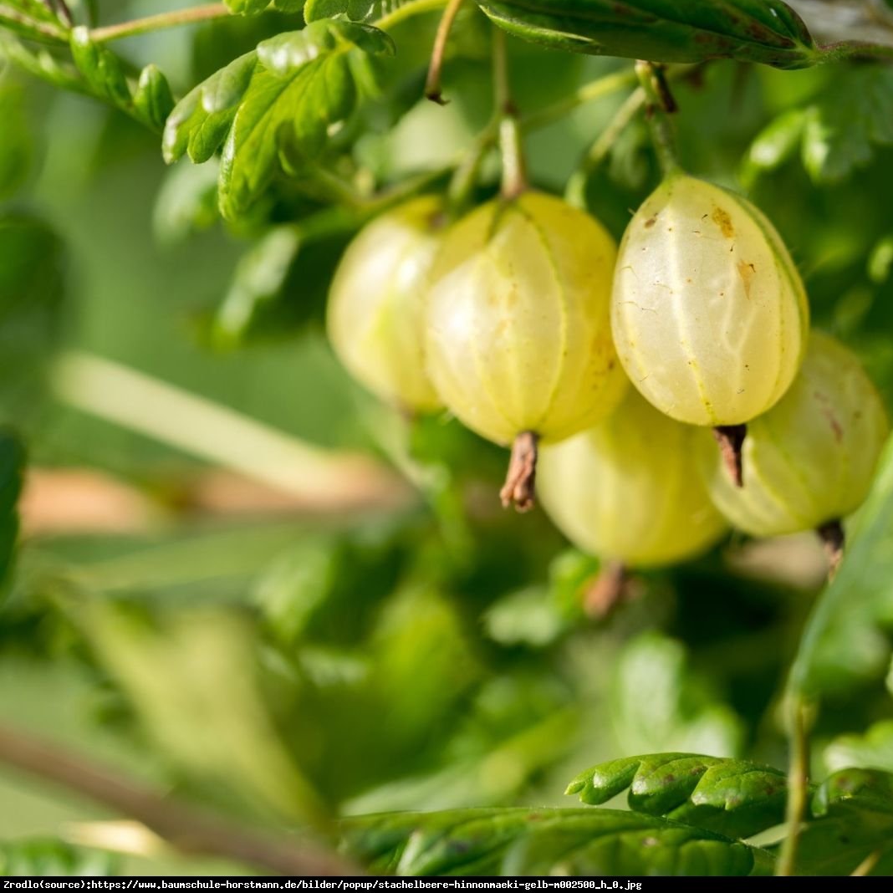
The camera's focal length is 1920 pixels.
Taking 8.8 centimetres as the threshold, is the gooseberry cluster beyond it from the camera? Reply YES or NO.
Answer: YES.
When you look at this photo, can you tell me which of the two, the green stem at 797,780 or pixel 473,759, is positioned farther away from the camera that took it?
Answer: pixel 473,759
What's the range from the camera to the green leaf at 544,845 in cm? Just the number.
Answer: 14.3
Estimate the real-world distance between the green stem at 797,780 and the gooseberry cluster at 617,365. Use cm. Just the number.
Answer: 4.0
